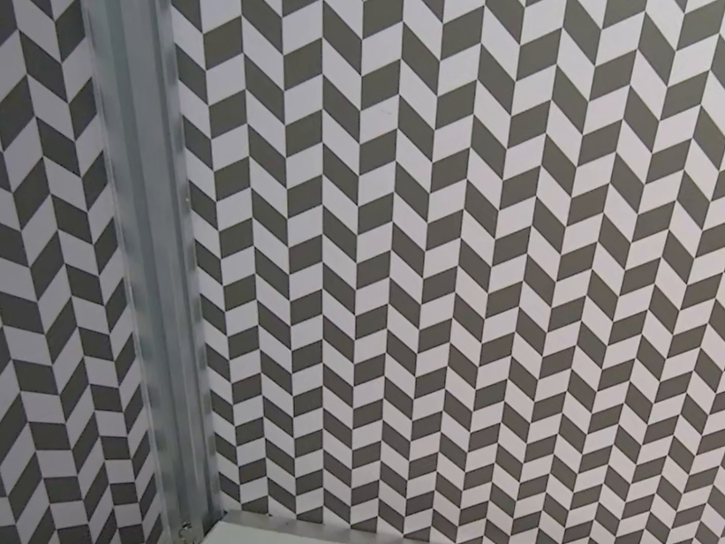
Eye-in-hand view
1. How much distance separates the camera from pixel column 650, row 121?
The camera is 38.3 centimeters from pixel column 650, row 121.
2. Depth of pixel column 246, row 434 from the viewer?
I'd say 57.3 centimeters.
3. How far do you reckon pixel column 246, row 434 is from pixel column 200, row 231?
I'd say 16.9 centimeters.
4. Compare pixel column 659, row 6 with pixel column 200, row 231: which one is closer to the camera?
The nearer one is pixel column 659, row 6.
